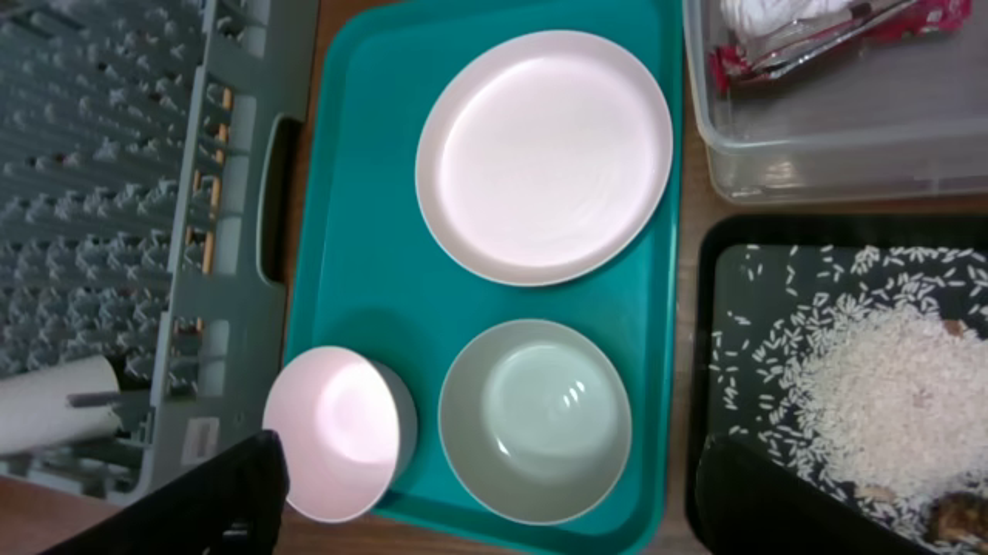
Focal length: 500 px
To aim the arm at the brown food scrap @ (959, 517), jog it twenty-three centimetres right and fourteen centimetres down.
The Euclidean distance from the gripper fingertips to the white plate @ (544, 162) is thirty centimetres.
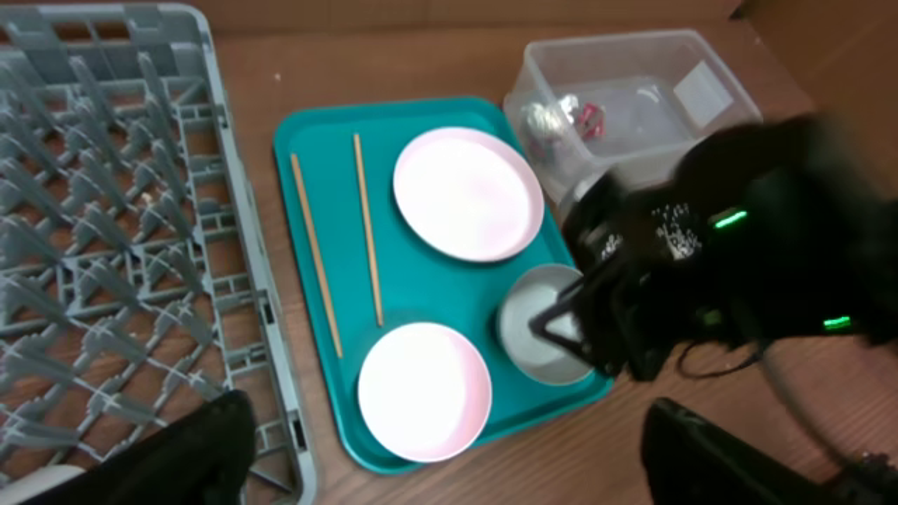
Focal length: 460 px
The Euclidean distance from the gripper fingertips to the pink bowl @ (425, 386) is thirty-seven centimetres.
